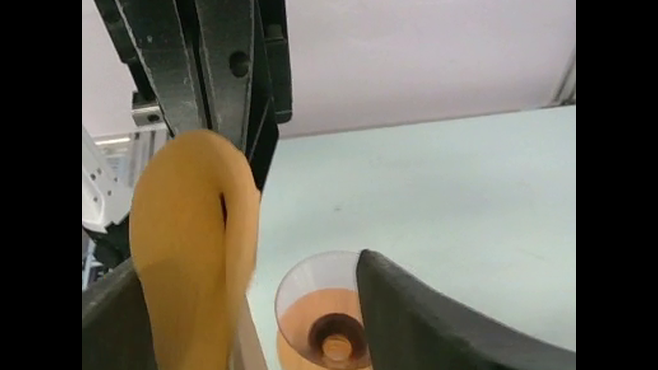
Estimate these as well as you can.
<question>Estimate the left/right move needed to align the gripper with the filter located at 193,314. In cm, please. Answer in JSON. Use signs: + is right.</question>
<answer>{"right_cm": -1.7}</answer>
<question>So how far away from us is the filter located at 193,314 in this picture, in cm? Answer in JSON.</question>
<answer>{"answer_cm": 12.9}</answer>
